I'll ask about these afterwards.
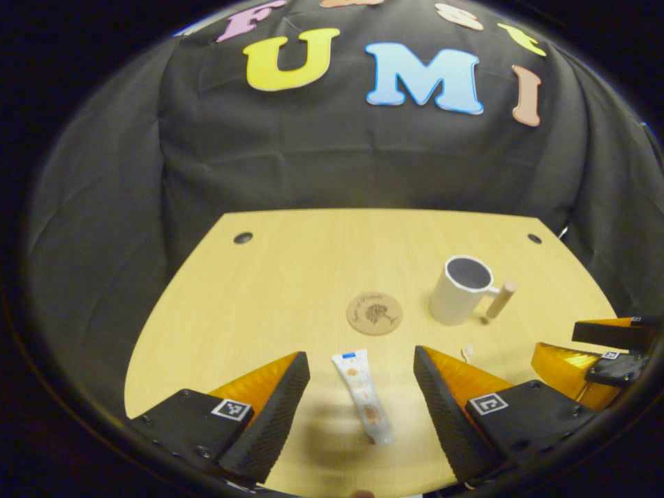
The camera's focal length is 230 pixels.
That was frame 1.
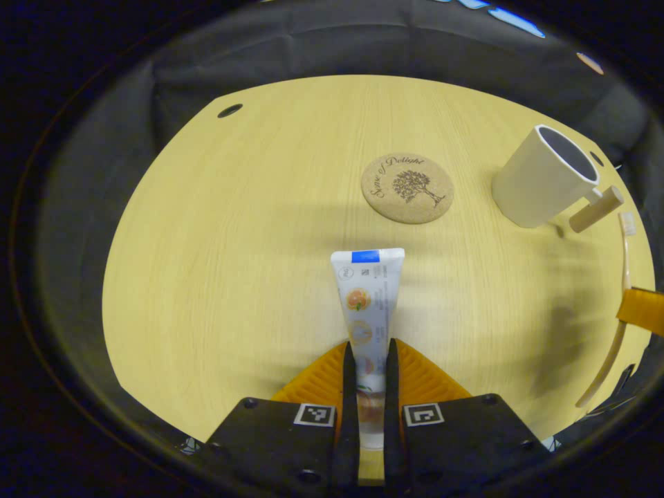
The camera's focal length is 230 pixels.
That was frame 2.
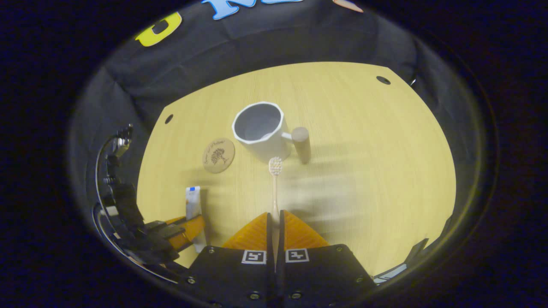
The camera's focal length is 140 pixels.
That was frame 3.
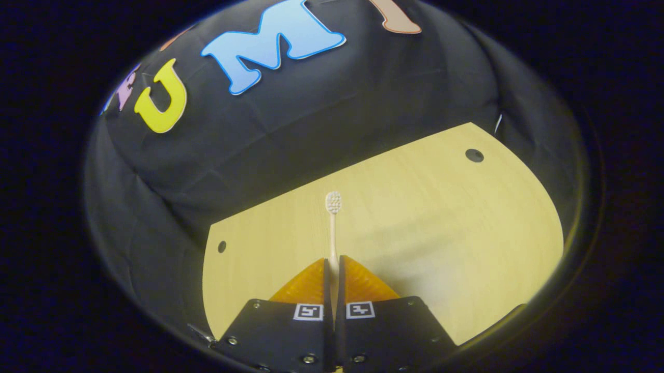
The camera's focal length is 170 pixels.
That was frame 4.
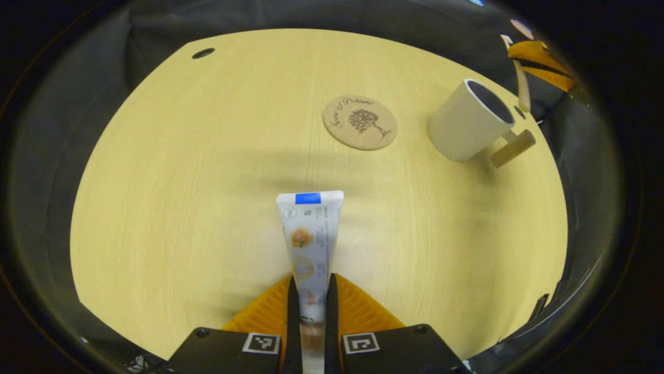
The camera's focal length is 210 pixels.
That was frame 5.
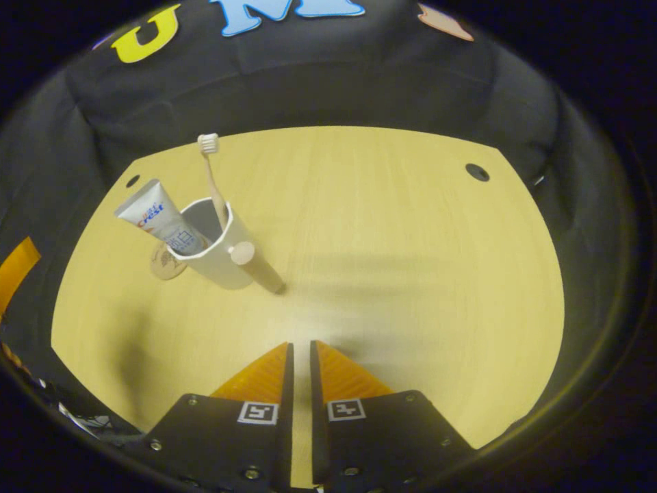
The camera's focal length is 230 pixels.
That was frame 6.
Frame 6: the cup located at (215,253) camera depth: 177 millimetres
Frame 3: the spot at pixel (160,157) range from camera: 367 millimetres
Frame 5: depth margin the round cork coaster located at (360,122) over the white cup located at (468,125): 58 millimetres
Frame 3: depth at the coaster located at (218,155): 307 millimetres
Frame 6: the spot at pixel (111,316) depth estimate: 225 millimetres
